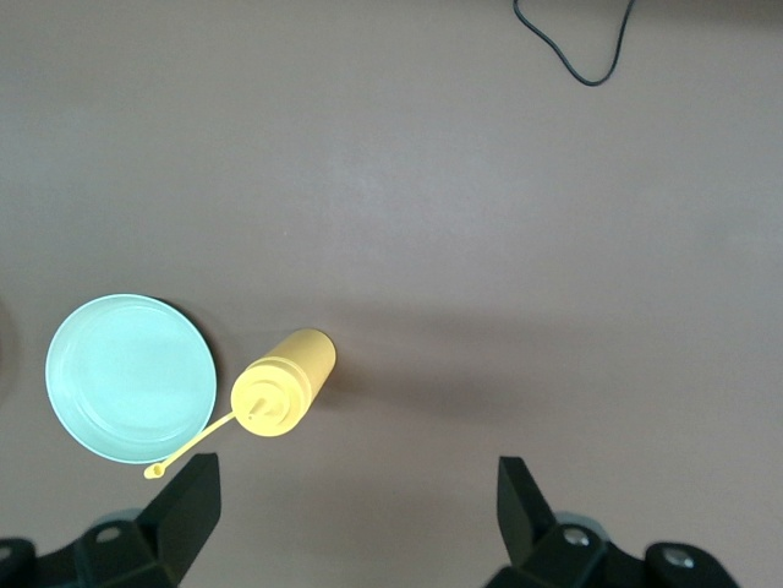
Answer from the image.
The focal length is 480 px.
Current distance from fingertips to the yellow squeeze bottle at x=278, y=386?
~23.5 cm.
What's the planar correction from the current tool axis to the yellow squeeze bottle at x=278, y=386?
Left: 8.1 cm, down: 3.9 cm.
